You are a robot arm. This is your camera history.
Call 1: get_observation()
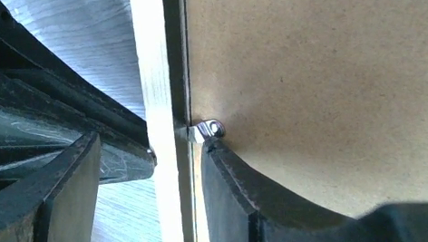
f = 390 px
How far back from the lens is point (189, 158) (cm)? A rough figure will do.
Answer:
17 cm.
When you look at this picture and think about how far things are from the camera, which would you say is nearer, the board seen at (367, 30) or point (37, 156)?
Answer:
The board seen at (367, 30).
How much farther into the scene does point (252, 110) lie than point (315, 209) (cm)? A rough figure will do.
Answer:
5 cm.
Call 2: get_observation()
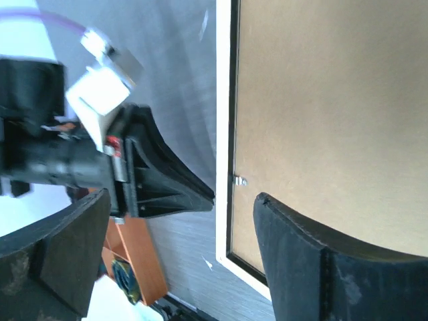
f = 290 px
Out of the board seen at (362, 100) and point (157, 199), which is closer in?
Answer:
The board seen at (362, 100).
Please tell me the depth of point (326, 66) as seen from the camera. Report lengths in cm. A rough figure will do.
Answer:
20 cm.
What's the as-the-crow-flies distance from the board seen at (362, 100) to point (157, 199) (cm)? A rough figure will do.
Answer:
19 cm.
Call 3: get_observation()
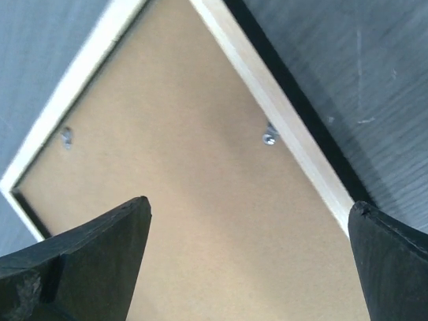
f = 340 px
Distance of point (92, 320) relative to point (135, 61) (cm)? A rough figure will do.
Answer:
17 cm.
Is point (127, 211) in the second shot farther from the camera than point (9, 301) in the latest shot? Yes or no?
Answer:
Yes.
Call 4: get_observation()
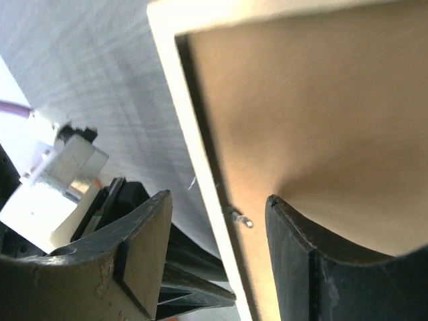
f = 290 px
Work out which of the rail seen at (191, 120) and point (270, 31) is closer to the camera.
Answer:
Point (270, 31).
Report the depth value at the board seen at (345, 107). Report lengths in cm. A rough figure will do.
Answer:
11 cm.
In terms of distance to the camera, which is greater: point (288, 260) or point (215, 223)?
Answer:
Point (215, 223).
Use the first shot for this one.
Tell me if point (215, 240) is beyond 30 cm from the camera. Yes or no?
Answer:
No.
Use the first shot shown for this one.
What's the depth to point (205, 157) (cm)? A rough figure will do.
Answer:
14 cm.
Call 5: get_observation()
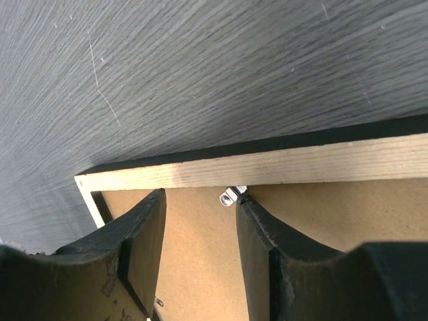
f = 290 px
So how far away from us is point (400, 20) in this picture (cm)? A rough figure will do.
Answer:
10 cm.
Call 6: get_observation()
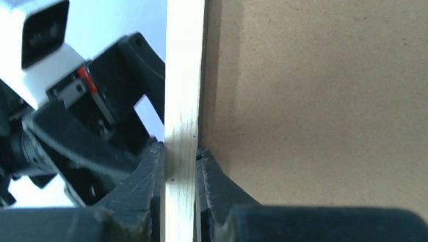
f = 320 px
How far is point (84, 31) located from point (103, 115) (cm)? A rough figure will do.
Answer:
38 cm.
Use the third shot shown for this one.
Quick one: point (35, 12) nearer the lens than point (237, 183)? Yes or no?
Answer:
No.
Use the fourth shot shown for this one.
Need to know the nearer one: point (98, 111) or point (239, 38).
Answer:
Point (239, 38).
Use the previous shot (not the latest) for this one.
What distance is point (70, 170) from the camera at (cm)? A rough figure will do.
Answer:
27 cm.
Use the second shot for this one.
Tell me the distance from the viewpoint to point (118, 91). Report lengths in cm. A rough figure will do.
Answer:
21 cm.
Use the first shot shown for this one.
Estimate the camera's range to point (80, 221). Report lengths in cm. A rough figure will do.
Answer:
11 cm.
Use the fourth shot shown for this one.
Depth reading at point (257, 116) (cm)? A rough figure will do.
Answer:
14 cm.
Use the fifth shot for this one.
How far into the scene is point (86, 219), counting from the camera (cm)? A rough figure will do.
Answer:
29 cm.
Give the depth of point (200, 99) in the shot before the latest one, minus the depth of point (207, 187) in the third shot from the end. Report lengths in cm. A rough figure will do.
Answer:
-3 cm.
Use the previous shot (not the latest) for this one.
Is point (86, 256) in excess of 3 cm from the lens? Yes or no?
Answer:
Yes.
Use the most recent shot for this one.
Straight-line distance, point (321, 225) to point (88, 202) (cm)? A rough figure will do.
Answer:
18 cm.
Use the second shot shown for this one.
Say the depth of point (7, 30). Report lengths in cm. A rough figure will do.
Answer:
58 cm.
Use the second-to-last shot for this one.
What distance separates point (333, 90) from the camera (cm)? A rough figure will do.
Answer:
12 cm.
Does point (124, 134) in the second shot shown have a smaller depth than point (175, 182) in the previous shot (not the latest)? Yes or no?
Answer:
No.
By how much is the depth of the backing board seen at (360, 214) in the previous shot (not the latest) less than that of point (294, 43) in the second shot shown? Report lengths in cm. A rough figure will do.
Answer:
8 cm.
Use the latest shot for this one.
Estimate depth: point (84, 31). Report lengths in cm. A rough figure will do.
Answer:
54 cm.
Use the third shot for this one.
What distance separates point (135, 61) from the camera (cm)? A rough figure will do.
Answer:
23 cm.
